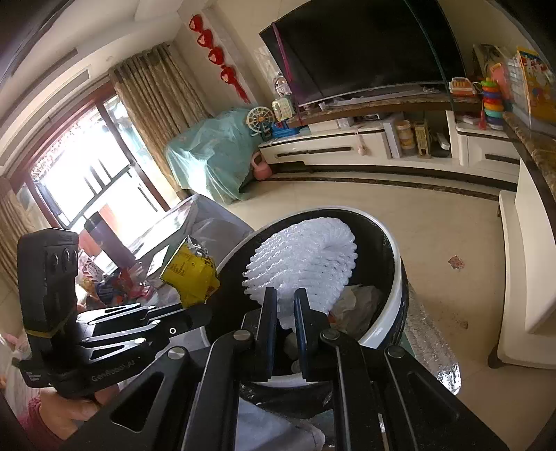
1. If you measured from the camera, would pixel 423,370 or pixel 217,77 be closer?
pixel 423,370
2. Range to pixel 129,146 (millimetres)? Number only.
1961
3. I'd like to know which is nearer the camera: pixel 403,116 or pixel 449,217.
pixel 449,217
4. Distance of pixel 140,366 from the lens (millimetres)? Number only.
84
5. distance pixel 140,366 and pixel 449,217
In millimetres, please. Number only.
1022
